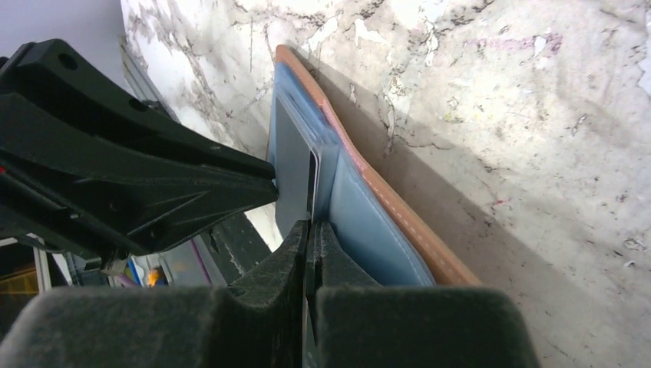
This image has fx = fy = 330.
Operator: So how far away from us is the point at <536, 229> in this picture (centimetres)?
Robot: 9.8 centimetres
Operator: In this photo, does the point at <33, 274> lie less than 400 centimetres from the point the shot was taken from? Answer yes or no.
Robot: yes
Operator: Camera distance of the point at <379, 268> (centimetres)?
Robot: 11.5 centimetres
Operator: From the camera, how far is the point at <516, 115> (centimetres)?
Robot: 9.4 centimetres
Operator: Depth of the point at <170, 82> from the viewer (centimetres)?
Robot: 36.7 centimetres
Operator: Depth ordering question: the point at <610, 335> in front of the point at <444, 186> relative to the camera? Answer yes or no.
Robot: yes
